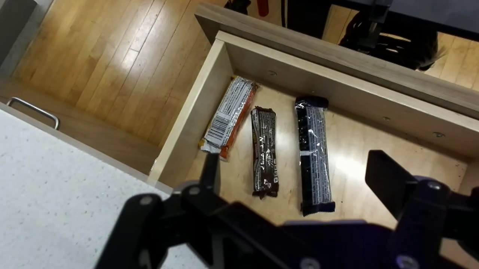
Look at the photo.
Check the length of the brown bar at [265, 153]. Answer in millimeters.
122 mm
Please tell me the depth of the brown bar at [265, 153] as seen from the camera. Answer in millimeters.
369 mm
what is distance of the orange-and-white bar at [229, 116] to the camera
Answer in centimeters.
38.7 cm
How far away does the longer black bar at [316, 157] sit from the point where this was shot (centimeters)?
36.7 cm
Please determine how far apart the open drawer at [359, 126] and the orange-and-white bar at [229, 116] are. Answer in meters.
0.184 m
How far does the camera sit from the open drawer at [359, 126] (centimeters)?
38.6 cm
